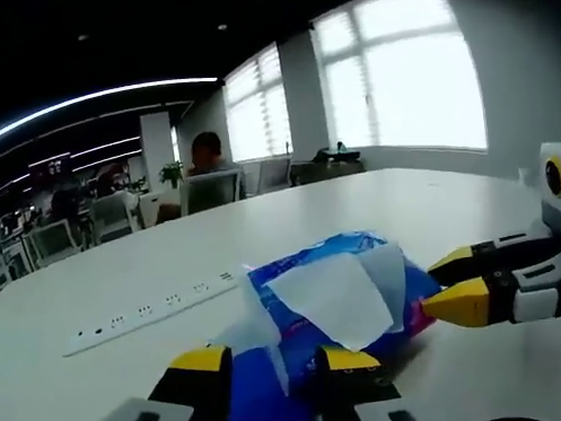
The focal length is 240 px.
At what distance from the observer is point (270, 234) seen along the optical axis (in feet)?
1.659

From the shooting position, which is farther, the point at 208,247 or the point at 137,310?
the point at 208,247

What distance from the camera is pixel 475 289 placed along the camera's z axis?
98 mm

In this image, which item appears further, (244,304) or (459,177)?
(459,177)

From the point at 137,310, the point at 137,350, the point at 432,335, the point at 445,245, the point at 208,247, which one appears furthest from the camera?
the point at 208,247

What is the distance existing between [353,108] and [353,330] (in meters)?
2.699

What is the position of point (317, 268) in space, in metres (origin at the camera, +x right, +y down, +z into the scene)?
(0.024, 0.037, 0.152)

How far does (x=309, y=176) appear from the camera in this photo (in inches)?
102.59

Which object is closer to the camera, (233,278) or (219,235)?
(233,278)

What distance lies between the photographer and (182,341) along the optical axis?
200mm

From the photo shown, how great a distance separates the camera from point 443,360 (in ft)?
0.419

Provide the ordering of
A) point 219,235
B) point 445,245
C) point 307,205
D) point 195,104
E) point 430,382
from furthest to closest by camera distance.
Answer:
point 195,104, point 307,205, point 219,235, point 445,245, point 430,382

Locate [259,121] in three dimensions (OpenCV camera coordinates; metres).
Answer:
(-0.350, -1.470, 3.719)

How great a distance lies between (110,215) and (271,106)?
2686 millimetres

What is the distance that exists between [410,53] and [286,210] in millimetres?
2175

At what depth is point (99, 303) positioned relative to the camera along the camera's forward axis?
276 mm

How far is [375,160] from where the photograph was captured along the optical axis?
2311mm

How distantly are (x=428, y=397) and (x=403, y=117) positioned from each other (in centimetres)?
239.1

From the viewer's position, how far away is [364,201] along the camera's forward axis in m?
0.703

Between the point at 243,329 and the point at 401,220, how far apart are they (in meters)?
0.430

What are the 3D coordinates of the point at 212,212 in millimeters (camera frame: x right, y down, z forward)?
(-245, 6, 839)

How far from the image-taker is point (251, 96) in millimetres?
3761

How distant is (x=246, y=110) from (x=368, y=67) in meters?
2.401
